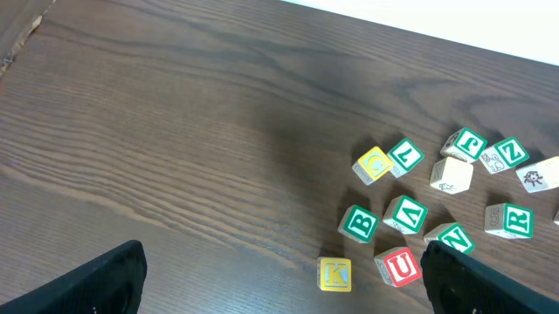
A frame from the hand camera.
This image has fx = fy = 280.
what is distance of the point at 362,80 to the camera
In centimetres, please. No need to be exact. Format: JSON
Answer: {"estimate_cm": 38}
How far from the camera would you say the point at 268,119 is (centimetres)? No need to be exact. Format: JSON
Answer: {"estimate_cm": 36}
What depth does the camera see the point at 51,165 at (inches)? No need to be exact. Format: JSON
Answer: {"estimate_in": 13}
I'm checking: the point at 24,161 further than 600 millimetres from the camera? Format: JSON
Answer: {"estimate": false}
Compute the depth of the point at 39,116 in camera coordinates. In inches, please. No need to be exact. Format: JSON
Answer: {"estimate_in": 14}
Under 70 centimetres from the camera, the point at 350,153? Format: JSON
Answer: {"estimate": true}
